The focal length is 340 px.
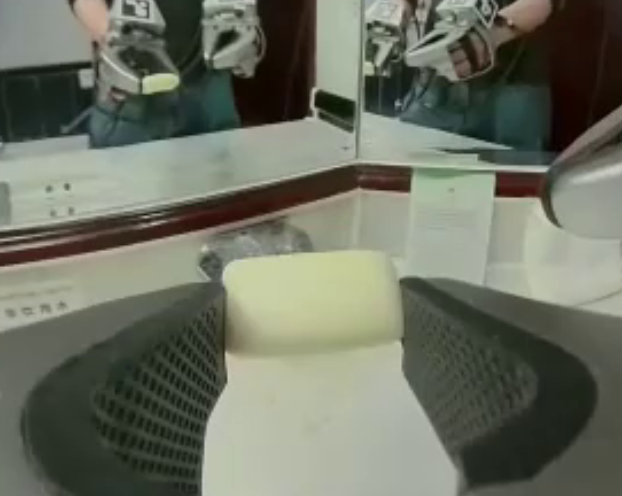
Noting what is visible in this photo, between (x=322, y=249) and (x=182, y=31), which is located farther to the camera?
(x=182, y=31)

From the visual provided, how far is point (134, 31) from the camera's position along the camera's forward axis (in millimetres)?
431

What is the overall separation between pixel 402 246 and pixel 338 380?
18.5 cm

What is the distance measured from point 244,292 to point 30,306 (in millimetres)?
311

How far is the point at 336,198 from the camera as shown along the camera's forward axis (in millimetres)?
401

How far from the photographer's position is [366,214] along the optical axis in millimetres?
430

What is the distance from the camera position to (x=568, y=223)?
108mm

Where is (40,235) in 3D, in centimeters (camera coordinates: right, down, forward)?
(-23.6, 0.6, 27.0)

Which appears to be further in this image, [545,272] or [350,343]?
[545,272]

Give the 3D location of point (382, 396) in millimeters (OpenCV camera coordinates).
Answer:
(61, 132, 317)

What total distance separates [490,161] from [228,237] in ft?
0.992

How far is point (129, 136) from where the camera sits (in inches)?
31.64

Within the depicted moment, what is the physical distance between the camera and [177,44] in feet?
2.335

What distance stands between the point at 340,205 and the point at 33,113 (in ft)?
7.870

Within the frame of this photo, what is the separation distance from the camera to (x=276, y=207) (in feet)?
1.202

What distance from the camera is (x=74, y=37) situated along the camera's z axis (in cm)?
161.8

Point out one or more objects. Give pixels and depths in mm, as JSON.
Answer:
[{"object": "soap", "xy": [308, 304], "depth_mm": 114}]

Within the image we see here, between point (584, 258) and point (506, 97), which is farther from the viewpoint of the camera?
point (506, 97)
